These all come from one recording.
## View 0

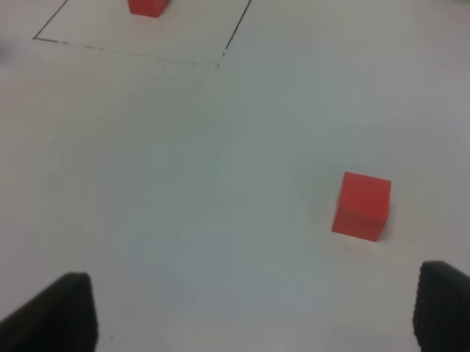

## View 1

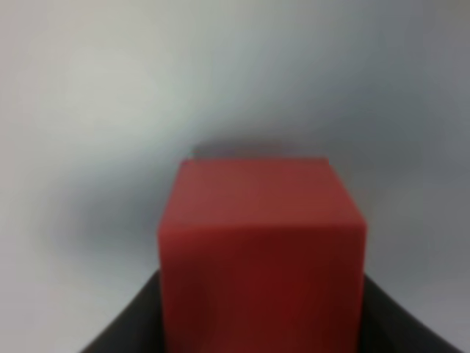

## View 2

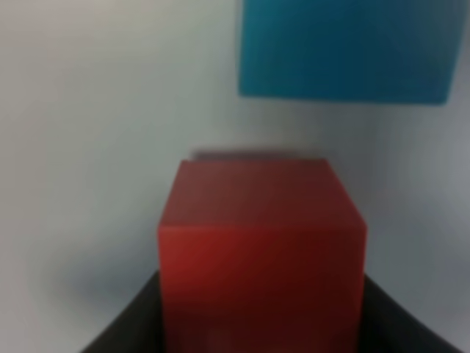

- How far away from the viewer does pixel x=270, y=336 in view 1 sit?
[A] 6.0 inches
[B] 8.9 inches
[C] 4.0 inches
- C
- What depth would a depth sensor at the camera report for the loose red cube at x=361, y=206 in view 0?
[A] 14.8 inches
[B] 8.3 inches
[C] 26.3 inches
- A
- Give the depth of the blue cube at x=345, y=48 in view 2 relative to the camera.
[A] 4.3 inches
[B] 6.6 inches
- A
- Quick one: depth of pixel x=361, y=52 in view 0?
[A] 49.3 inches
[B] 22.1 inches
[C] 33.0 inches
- B
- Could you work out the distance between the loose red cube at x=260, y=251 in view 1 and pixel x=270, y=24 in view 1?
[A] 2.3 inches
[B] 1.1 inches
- A
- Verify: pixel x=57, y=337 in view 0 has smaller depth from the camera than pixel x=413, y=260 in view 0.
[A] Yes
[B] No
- A
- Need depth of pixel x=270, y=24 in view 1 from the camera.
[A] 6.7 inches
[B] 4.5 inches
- B
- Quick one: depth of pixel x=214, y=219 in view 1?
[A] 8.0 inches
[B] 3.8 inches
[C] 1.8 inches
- B
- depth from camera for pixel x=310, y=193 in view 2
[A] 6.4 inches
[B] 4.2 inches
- B
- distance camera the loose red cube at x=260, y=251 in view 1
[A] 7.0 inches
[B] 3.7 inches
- B
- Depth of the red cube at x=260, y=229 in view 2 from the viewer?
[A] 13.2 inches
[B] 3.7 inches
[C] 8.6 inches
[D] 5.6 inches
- B
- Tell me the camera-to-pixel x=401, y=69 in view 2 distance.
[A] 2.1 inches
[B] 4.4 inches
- B
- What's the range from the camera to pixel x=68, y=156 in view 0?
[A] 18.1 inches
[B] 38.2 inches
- A
